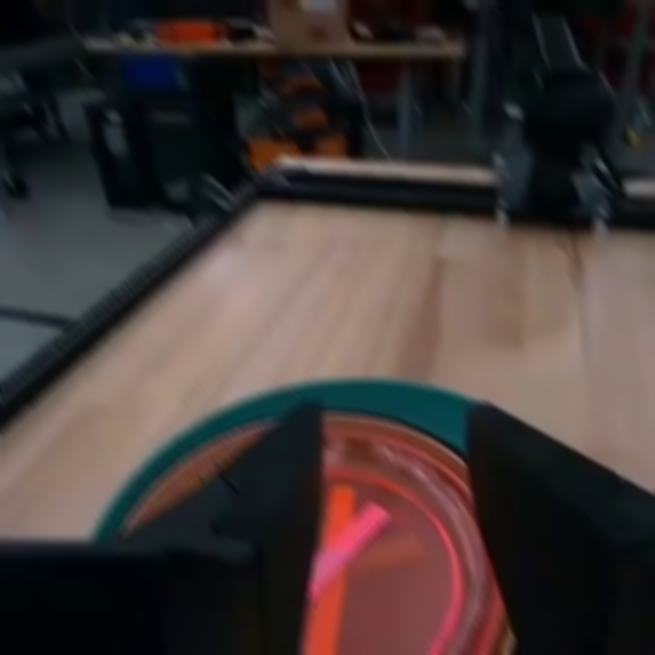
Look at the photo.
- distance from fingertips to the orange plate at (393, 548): 0.197 meters
